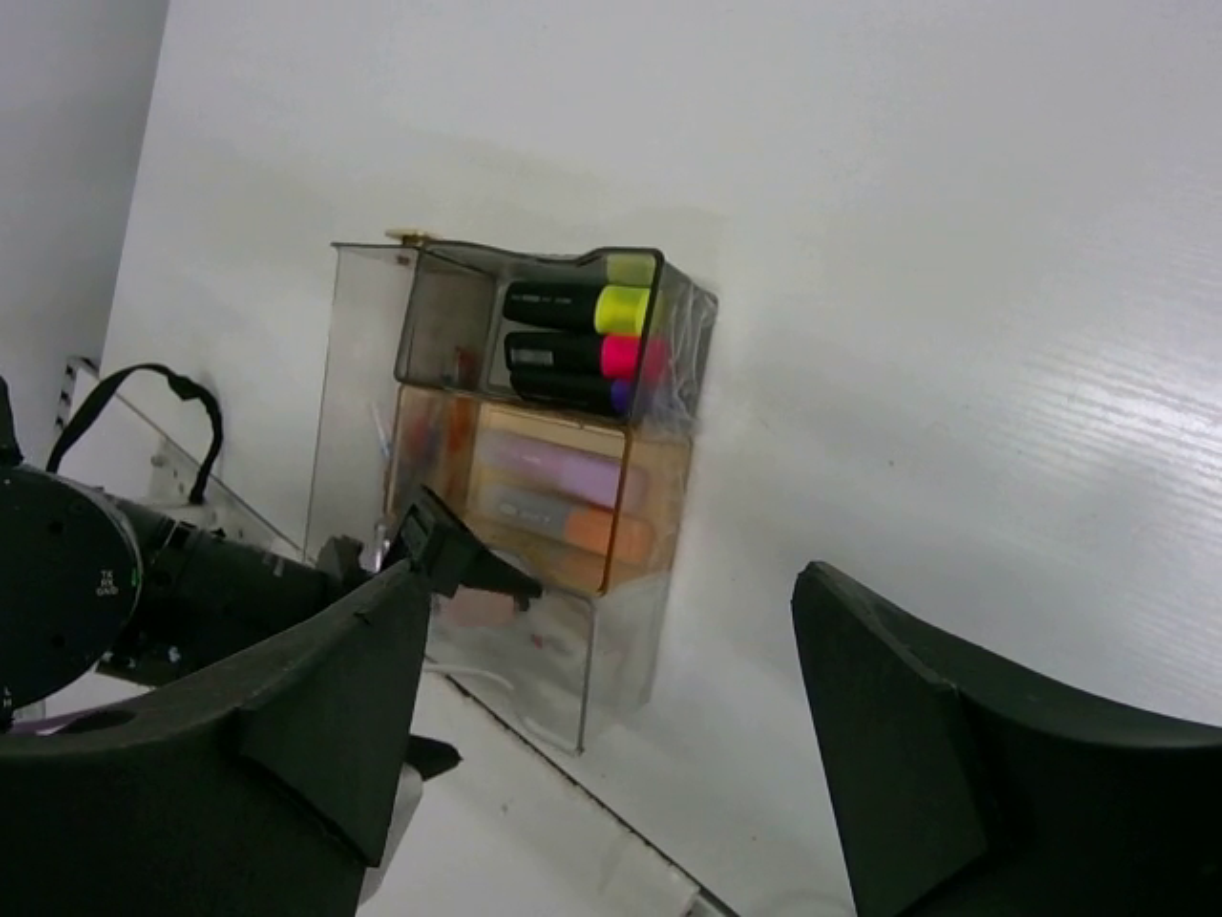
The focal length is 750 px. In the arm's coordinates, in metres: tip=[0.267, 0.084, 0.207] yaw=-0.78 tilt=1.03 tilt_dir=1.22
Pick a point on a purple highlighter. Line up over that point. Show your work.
Purple highlighter: at (587, 476)
Where the gripper would land: (899, 530)
Error right in the image ≈ -0.157 m
Error up in the image ≈ 0.028 m
Image right, in the arm's axes = (cos(yaw), sin(yaw)) = (cos(-0.78), sin(-0.78)) = (0.711, -0.703)
Image up, in the arm's axes = (-sin(yaw), cos(yaw)) = (0.703, 0.711)
Move = error right * image right + error up * image up = -0.157 * (0.711, -0.703) + 0.028 * (0.703, 0.711) = (-0.092, 0.130) m
Target = tip + move = (0.267, 0.084) + (-0.092, 0.130) = (0.175, 0.214) m
Length of the move = sqrt((-0.092)^2 + 0.130^2) = 0.159 m
Lined up before the move (within 0.02 m)? 0.159 >= 0.02, so no
